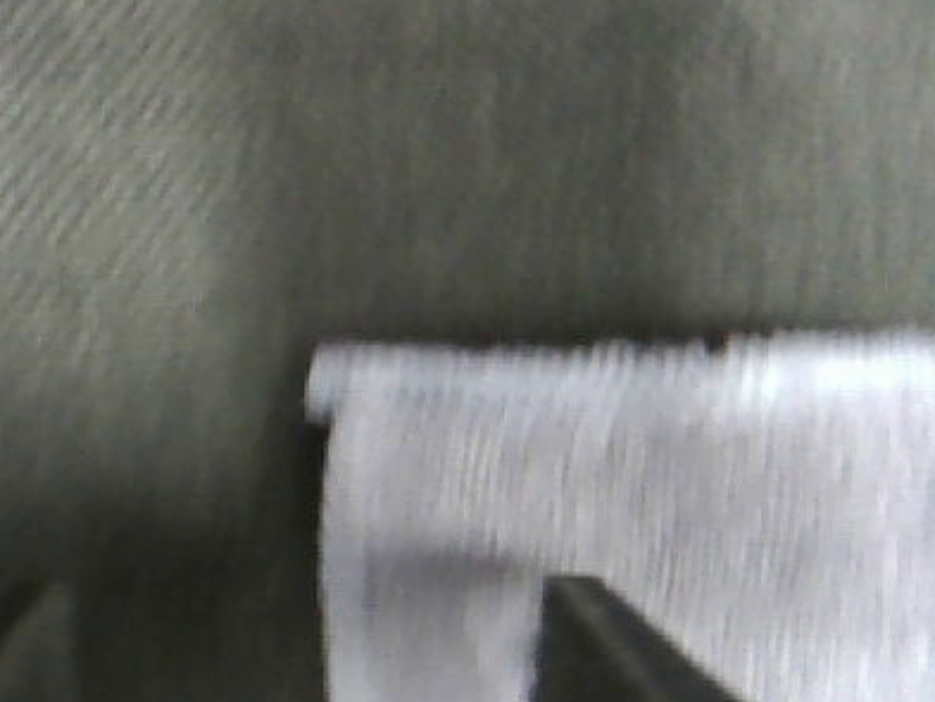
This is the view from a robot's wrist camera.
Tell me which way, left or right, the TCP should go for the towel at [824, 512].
Right

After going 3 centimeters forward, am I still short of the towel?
No

